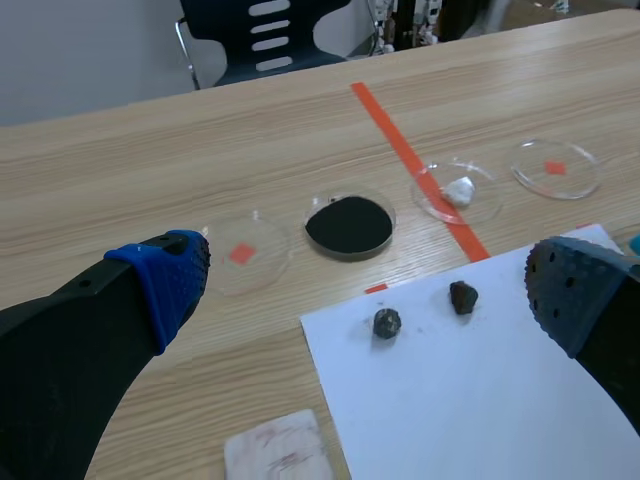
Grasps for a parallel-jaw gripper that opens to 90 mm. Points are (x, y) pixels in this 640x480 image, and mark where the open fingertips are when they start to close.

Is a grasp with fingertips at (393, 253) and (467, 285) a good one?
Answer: No

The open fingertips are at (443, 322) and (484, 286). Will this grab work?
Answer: Yes

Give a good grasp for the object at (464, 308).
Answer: [[421, 282], [502, 317]]

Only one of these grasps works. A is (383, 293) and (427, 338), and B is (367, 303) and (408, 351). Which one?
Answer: B

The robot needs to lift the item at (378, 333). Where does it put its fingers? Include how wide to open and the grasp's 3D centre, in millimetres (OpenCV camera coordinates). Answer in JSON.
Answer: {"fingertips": [[360, 320], [411, 333]], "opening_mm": 42, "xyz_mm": [49, 64, 314]}

